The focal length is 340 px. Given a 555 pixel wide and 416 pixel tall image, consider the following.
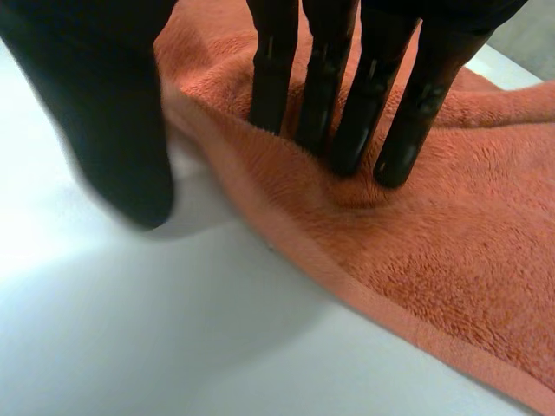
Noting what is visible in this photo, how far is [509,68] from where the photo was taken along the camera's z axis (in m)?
0.523

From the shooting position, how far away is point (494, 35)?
0.570 meters
